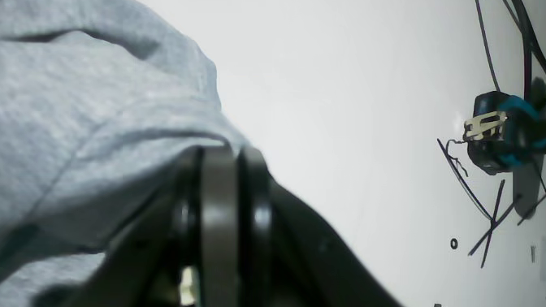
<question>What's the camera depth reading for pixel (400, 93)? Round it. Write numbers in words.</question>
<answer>seventeen inches</answer>
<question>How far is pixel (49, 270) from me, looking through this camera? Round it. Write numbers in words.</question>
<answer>seven inches</answer>
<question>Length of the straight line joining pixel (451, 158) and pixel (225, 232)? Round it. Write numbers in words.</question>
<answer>seventeen inches</answer>
